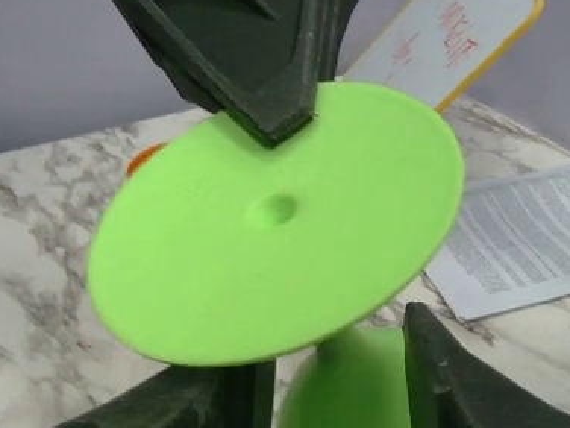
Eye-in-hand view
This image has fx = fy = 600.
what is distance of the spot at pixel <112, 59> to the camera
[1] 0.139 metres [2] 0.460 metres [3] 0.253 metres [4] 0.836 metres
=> [4] 0.836 metres
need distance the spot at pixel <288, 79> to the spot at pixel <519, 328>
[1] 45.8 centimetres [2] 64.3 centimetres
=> [1] 45.8 centimetres
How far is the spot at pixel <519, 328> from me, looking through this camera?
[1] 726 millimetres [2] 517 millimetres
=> [2] 517 millimetres
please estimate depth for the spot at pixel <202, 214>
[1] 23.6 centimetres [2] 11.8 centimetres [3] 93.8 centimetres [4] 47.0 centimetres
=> [2] 11.8 centimetres
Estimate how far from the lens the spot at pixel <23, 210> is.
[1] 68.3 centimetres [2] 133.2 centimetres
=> [1] 68.3 centimetres
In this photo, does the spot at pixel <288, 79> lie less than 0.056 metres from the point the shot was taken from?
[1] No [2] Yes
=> [1] No
